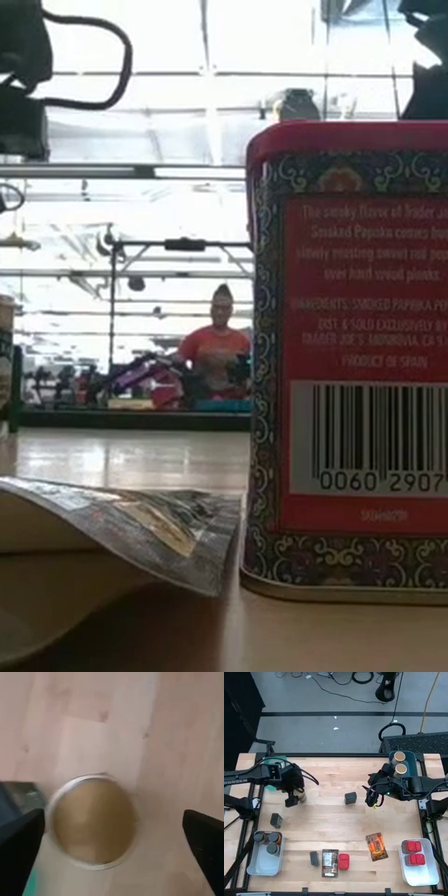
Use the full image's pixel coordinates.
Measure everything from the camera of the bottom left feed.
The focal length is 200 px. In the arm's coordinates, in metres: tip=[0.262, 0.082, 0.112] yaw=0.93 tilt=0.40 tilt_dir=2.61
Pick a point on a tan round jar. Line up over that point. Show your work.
Tan round jar: at (94, 821)
Where the gripper would land: (114, 818)
Error right in the image ≈ -0.012 m
Error up in the image ≈ -0.001 m
Image right, in the arm's axes = (cos(yaw), sin(yaw)) = (cos(0.93), sin(0.93)) = (0.598, 0.802)
Image up, in the arm's axes = (-sin(yaw), cos(yaw)) = (-0.802, 0.598)
Move = error right × image right + error up × image up = -0.012 × (0.598, 0.802) + (-0.001) × (-0.802, 0.598) = (-0.006, -0.010) m
New position = tip + move = (0.262, 0.082) + (-0.006, -0.010) = (0.256, 0.072) m
Length of the move = √((-0.006)² + (-0.010)²) = 0.012 m
Lined up before moving (within 0.02 m)? 0.012 < 0.02, so yes
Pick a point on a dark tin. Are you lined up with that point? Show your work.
Dark tin: at (5, 799)
Where the gripper would land: (114, 818)
Error right in the image ≈ -0.080 m
Error up in the image ≈ 0.012 m
Image right, in the arm's axes = (cos(yaw), sin(yaw)) = (cos(0.93), sin(0.93)) = (0.598, 0.802)
Image up, in the arm's axes = (-sin(yaw), cos(yaw)) = (-0.802, 0.598)
Move = error right × image right + error up × image up = -0.080 × (0.598, 0.802) + 0.012 × (-0.802, 0.598) = (-0.057, -0.057) m
New position = tip + move = (0.262, 0.082) + (-0.057, -0.057) = (0.205, 0.025) m
Length of the move = √((-0.057)² + (-0.057)²) = 0.081 m
Lined up (within 0.02 m)? 0.081 ≥ 0.02, so no
